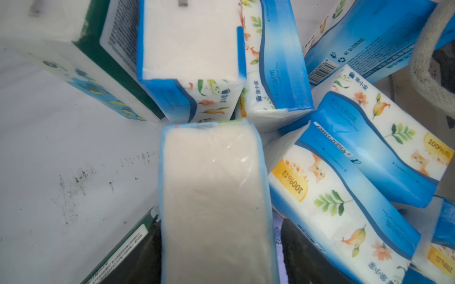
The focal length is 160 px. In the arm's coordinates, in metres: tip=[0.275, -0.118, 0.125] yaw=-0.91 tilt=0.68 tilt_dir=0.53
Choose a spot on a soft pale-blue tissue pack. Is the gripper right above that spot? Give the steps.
Soft pale-blue tissue pack: pixel (211, 197)
Where the gripper would land: (225, 228)
Gap right in the picture ~ -0.009 m
Gap up in the picture ~ 0.020 m
Picture right, in the arm's axes = (cos(yaw), sin(yaw)) = (cos(-0.91), sin(-0.91)) = (0.614, -0.790)
Picture up, in the arm's axes = (-sin(yaw), cos(yaw)) = (0.790, 0.614)
Move = gap right * picture right + gap up * picture up = -0.009 * (0.614, -0.790) + 0.020 * (0.790, 0.614) = (0.010, 0.019) m
New position = tip + move = (0.275, -0.118) + (0.010, 0.019) = (0.285, -0.099) m
Length of the move = sqrt(0.010**2 + 0.019**2) = 0.021 m
Lined up (within 0.02 m)? 0.021 >= 0.02, so no
